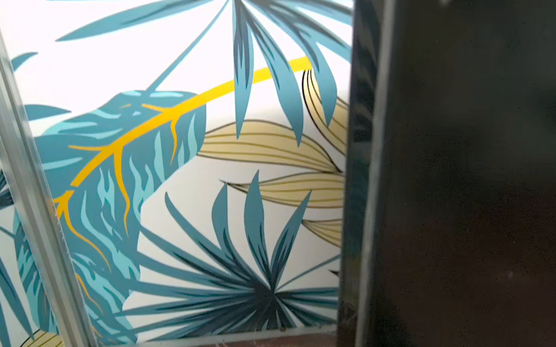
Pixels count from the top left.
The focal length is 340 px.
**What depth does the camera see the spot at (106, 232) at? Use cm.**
About 47.9 cm.

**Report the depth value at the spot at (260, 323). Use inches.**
Maybe 21.7 in.

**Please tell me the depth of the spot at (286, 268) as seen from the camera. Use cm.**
Close to 52.9 cm.

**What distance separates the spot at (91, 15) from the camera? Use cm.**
Estimated at 40.2 cm.

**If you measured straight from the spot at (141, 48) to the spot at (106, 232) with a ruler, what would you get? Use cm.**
Roughly 25.1 cm.

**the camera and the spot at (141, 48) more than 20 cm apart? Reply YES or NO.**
YES

